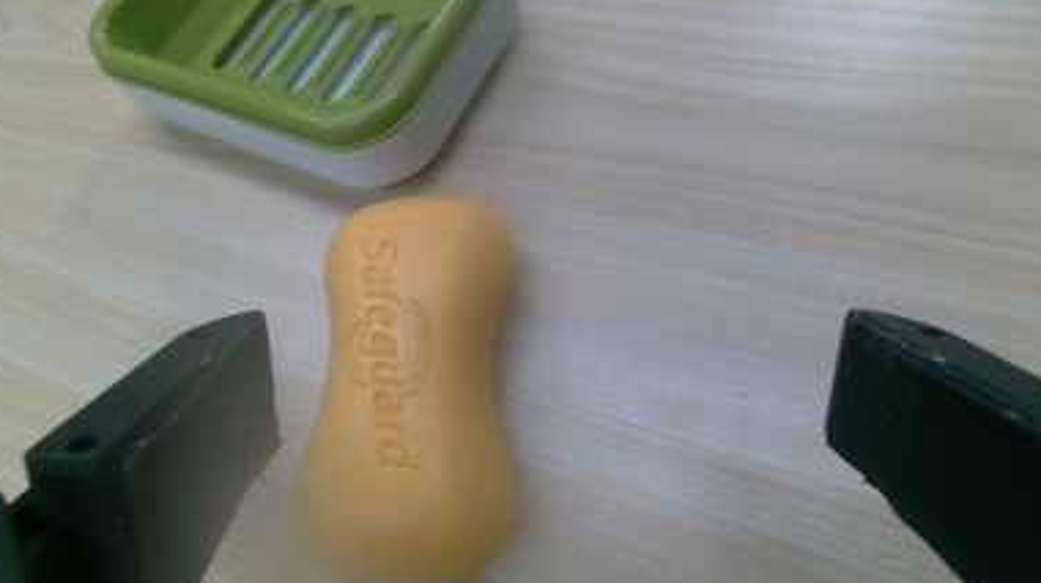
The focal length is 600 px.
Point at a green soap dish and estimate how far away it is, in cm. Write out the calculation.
Location: (319, 64)
Edges: (116, 76), (483, 76)
Span in the image = 483 - 116 = 367 px
Physical span ≈ 12.0 cm
Distance from the camera = focal length * physical span / span in the image = 600 * 12.0 / 367 = 19.6 cm
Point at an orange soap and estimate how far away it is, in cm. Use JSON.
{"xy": [404, 491], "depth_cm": 12.1}
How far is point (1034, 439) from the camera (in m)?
0.062
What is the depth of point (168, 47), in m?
0.218
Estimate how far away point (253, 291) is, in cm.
18.6
